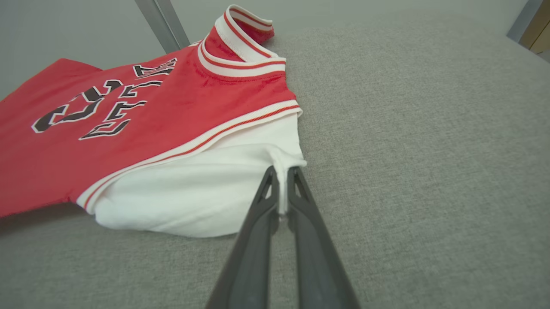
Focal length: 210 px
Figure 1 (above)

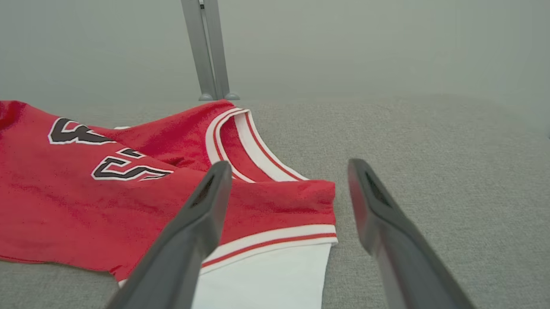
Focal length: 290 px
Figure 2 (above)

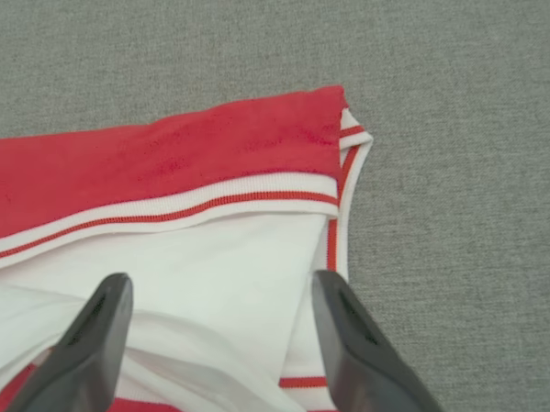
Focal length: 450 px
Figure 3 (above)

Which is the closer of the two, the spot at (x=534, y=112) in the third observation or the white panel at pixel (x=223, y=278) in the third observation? the white panel at pixel (x=223, y=278) in the third observation
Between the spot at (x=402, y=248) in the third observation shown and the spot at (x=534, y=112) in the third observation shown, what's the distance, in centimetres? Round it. about 9 centimeters
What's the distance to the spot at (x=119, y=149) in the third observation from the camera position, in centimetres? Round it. about 20 centimeters
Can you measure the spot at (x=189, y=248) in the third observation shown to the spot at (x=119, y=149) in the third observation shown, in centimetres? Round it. about 6 centimeters
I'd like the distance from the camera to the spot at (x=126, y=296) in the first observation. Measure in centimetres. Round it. about 12 centimeters
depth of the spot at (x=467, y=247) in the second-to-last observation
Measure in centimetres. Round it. about 24 centimeters
